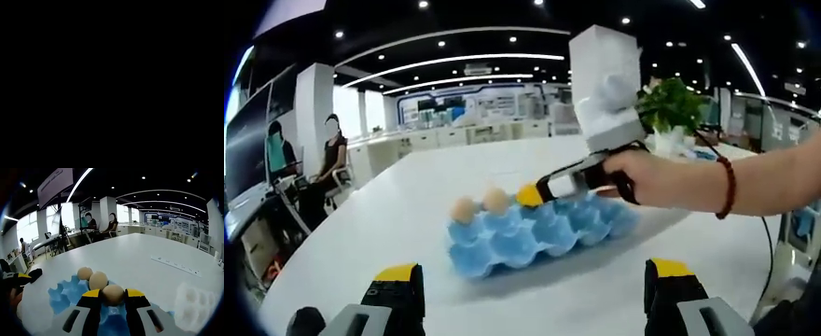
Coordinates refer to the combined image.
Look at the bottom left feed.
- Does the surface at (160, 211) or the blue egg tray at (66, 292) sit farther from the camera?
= surface at (160, 211)
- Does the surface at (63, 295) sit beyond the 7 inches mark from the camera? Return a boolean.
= false
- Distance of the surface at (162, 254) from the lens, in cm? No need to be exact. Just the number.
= 34
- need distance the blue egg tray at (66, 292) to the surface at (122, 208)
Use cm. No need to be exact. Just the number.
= 667
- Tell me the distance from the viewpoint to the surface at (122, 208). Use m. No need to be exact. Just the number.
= 5.38
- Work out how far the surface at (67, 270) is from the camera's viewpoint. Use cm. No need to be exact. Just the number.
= 25
